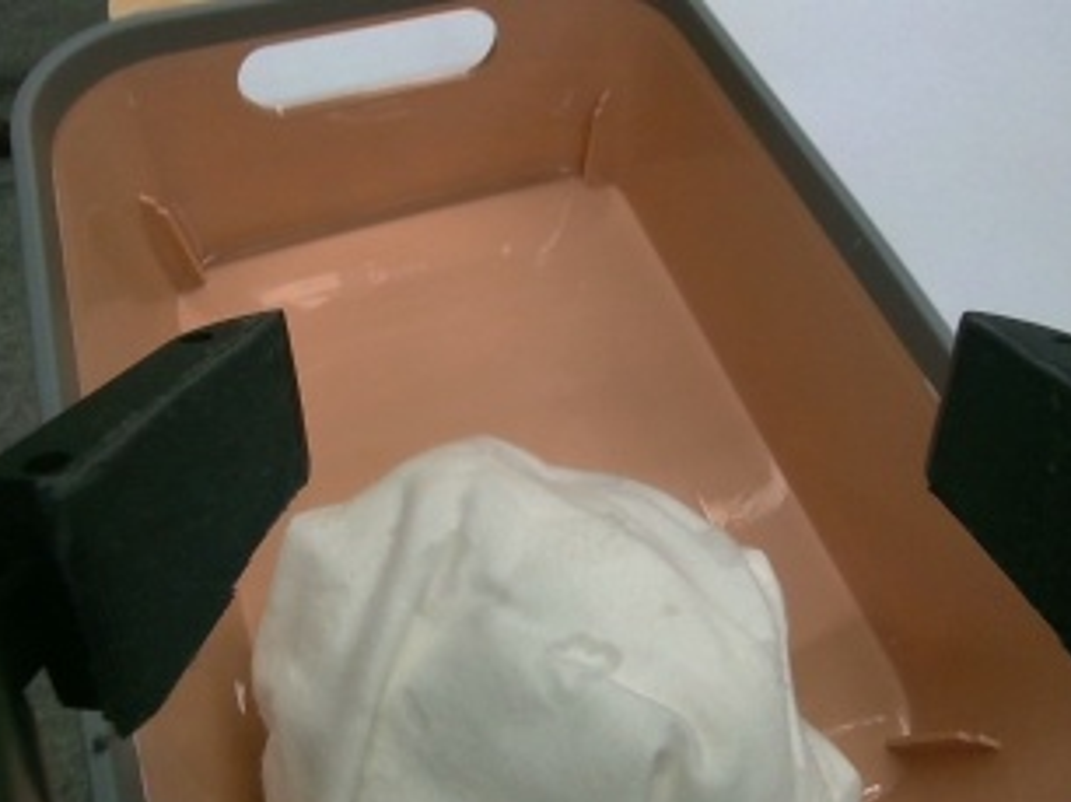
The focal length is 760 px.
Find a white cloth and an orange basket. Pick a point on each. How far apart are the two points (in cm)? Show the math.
White cloth: at (537, 660), depth ≈ 13.7 cm
Orange basket: at (729, 351), depth ≈ 26.3 cm
Offset across the image ≈ 9.2 cm
Depth offset = 26.3 - 13.7 = 12.6 cm
Straight-line distance = √(offset across the image² + depth offset²) = √(9.2² + 12.6²) = 15.6 cm
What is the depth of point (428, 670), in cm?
14.1
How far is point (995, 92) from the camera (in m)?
0.358
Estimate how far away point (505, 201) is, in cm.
29.4
